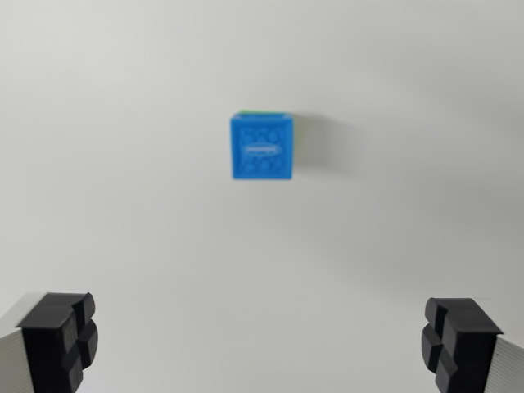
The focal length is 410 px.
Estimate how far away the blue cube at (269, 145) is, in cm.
35.5
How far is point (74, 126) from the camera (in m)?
0.454
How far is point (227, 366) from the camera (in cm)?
53.7
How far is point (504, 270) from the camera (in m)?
0.500
